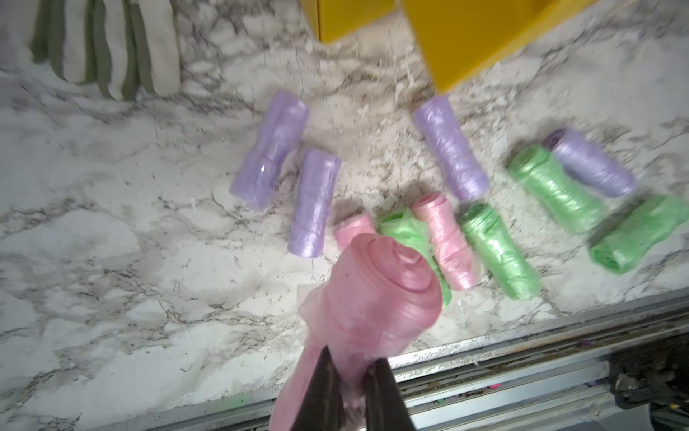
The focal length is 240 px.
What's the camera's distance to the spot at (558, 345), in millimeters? Roughly 308mm.
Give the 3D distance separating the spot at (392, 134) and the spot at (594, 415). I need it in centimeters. It's about 43.1cm.
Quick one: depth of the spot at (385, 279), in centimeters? Estimated at 7.3cm.
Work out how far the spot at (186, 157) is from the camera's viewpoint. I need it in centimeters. Roughly 24.6cm from the viewpoint.
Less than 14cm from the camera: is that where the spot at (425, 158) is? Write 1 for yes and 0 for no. 0
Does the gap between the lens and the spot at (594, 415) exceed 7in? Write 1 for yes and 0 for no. 1
